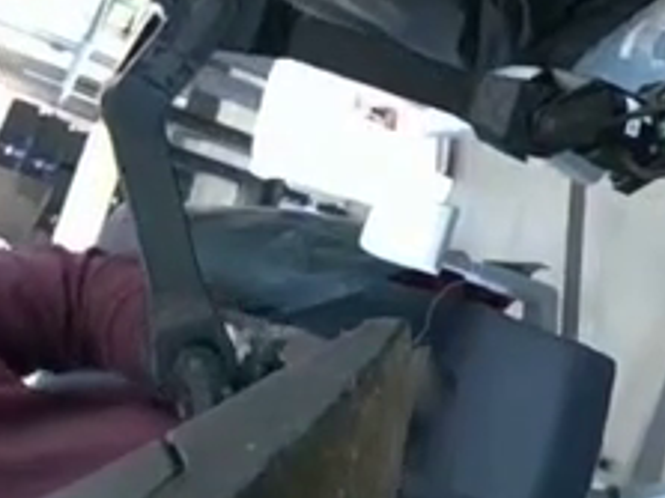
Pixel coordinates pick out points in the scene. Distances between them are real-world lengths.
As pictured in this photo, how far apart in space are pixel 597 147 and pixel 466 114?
11.1 centimetres

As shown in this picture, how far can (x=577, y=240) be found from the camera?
2381 millimetres

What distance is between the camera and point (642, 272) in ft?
6.825

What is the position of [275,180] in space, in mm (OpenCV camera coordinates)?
(-149, -205, 2981)

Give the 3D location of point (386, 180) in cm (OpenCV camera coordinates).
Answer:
(17.7, -21.3, 305.2)

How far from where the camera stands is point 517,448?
4.565ft

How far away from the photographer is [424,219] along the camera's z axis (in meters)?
1.361

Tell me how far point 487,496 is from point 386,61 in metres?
0.871

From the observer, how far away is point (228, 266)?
5.217ft

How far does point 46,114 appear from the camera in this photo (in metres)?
4.671

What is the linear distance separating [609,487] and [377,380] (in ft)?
5.907

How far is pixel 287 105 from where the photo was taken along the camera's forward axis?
9.916 feet

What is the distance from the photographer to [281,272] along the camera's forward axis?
1.571 m

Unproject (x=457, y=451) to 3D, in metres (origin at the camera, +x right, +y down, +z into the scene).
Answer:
(0.201, 0.320, 1.544)

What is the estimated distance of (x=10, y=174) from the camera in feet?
15.120
